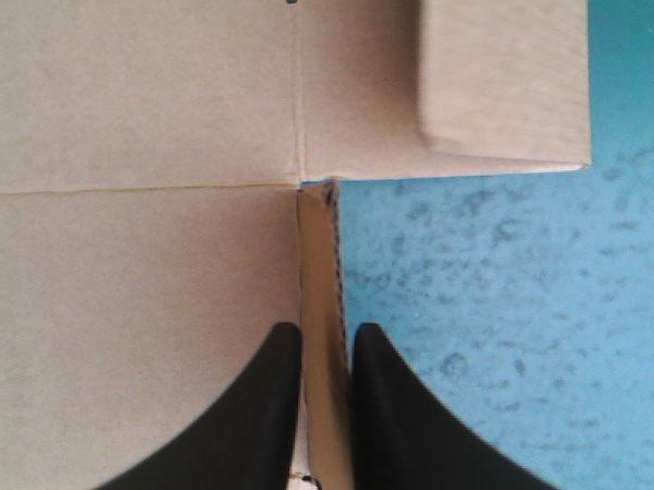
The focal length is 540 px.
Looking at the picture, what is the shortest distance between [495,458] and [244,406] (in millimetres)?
37

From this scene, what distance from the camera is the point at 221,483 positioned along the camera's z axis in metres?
0.06

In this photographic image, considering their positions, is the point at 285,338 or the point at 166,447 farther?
the point at 285,338

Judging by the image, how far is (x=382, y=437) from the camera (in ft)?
0.27

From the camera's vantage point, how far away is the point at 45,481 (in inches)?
6.54

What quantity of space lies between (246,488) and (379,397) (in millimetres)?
32

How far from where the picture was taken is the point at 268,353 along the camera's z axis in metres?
0.10

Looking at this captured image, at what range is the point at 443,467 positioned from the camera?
0.229 feet

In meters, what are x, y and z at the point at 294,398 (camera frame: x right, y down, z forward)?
(-0.006, 0.029, 0.103)

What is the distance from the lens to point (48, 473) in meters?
0.17

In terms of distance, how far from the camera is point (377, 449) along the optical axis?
86 millimetres

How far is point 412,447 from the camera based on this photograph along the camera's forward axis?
0.244ft

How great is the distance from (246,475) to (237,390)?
0.94 inches

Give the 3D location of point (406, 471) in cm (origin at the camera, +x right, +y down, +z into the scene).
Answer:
(1.0, 2.8, 6.8)

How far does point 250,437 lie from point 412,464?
22mm

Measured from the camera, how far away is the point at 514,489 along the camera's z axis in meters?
0.07

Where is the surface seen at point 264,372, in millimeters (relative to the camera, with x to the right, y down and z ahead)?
(-11, 22, 95)
